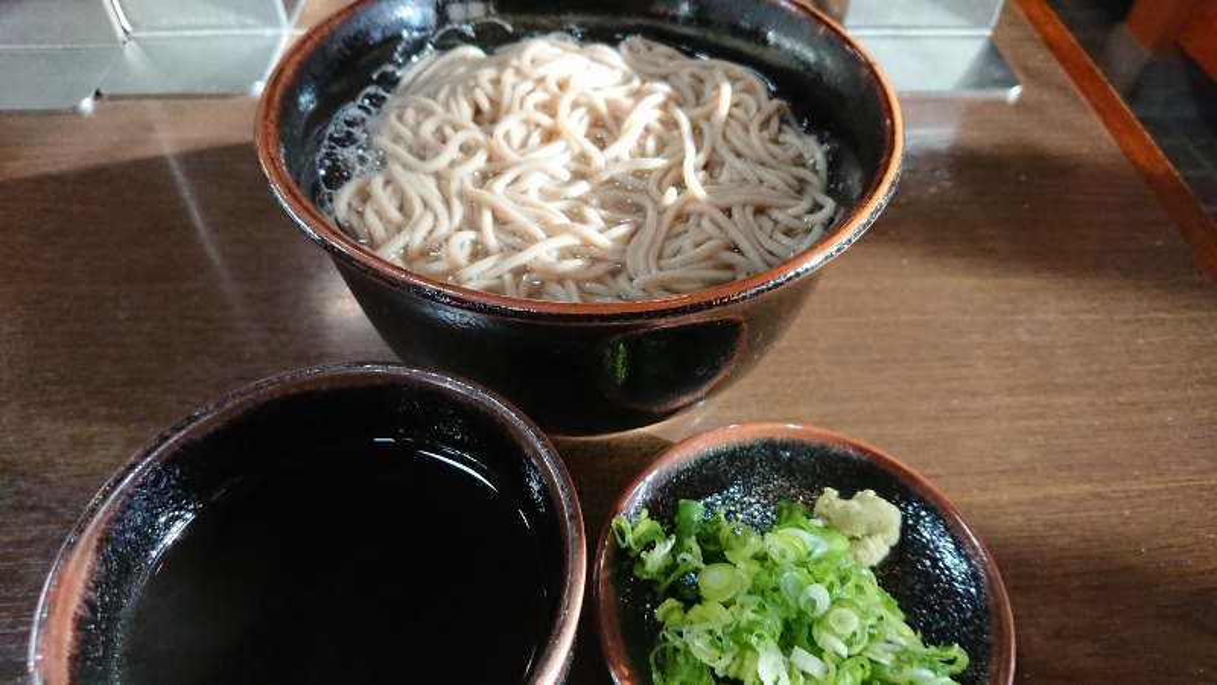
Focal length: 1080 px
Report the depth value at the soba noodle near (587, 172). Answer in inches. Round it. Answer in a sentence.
The soba noodle near (587, 172) has a depth from the camera of 13 in.

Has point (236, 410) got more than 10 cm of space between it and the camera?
Yes.

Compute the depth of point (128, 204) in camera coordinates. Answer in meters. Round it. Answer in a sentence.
Point (128, 204) has a depth from the camera of 0.36 m.

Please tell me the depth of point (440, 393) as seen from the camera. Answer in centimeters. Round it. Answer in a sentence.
Point (440, 393) is at a depth of 23 cm.

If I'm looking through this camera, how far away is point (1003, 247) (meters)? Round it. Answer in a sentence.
The range from the camera to point (1003, 247) is 0.36 m.

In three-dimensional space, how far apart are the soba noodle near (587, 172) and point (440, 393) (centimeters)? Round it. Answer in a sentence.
The distance of the soba noodle near (587, 172) from point (440, 393) is about 12 cm.

